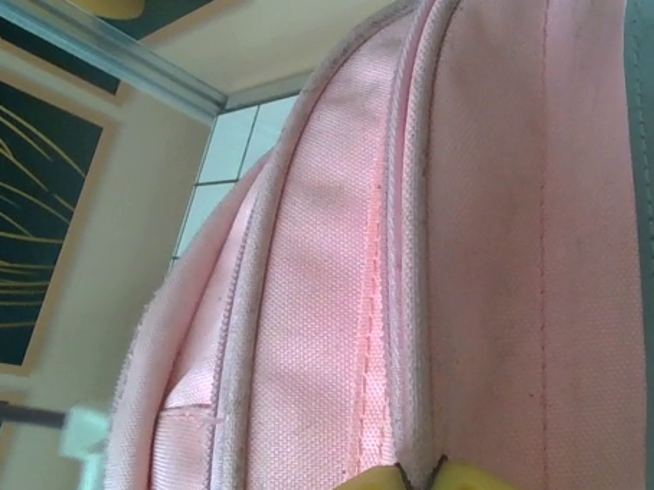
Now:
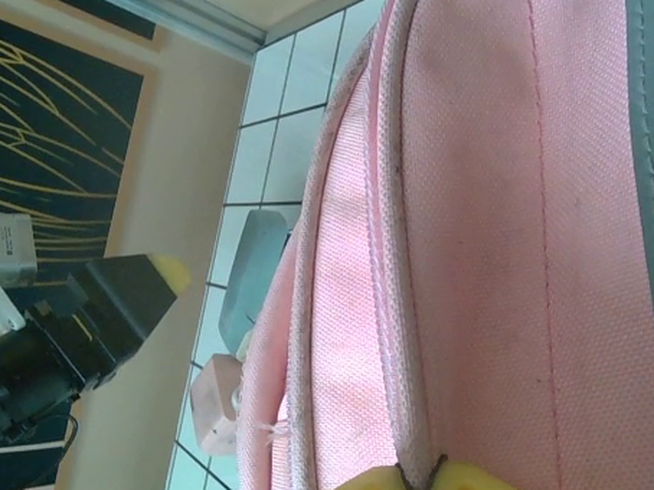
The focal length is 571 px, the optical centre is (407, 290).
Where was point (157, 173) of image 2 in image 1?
[107, 222]
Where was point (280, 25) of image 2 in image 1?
[243, 92]
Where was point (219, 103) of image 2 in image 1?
[175, 158]
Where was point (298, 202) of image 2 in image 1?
hidden
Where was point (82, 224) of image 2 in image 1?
[25, 267]
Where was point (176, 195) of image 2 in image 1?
[124, 244]
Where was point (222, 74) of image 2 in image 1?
[181, 131]
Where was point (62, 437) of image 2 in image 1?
out of view
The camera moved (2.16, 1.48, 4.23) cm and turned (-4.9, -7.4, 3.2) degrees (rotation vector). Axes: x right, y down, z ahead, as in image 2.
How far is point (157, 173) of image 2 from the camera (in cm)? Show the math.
In image 1: (107, 222)
Lens distortion: small
Corrected for the turn = (107, 222) rotated by (4.9, 7.4, -3.2) degrees = (188, 191)
Parallax in x = 188 - 157 = 31 px
Pixels from centre = 188 - 407 = -219 px
Depth = (focal length * move right - pixels from centre * move ahead) / parallax = (571 * 2.16 - (-219) * 4.23) / 31 = (1233.36 - (-926.37)) / 31 = 2159.73 / 31 = 69.7 cm
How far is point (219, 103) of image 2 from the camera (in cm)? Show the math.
In image 1: (175, 158)
Lens distortion: small
Corrected for the turn = (175, 158) rotated by (4.9, 7.4, -3.2) degrees = (245, 123)
Parallax in x = 245 - 219 = 26 px
Pixels from centre = 245 - 407 = -162 px
Depth = (focal length * move right - pixels from centre * move ahead) / parallax = (571 * 2.16 - (-162) * 4.23) / 26 = (1233.36 - (-685.26)) / 26 = 1918.62 / 26 = 73.8 cm
